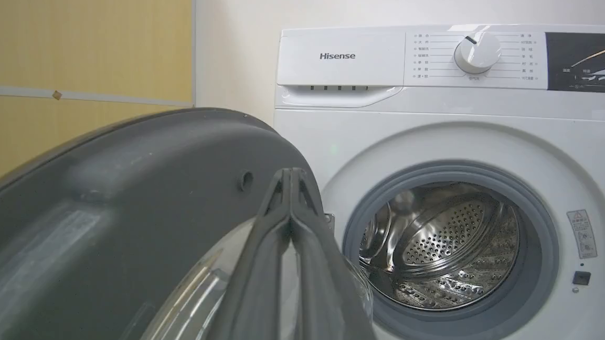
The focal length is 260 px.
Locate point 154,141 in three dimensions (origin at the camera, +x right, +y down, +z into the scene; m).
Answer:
(-0.097, -0.019, 0.165)

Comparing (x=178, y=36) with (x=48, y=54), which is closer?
(x=48, y=54)

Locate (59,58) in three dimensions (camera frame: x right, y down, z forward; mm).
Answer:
(-573, -261, 555)

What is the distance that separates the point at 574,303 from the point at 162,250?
599mm

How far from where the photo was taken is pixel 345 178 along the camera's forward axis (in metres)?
0.436

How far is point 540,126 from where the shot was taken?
35.5 centimetres

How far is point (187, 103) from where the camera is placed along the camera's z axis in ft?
3.259

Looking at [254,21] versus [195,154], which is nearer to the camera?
[195,154]

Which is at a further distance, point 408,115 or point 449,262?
point 449,262

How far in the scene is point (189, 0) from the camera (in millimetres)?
932

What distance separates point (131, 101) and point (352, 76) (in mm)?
694

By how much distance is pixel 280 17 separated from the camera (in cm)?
91.5

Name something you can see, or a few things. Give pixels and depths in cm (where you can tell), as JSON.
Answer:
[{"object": "washing machine door", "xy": [94, 215]}, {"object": "yellow wall panel", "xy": [67, 42], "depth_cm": 56.5}]

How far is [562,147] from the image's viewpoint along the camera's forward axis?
35.2 centimetres

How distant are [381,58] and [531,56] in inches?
8.22

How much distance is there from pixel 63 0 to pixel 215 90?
528mm

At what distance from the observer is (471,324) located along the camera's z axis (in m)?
0.462

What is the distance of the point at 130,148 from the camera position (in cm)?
15.2
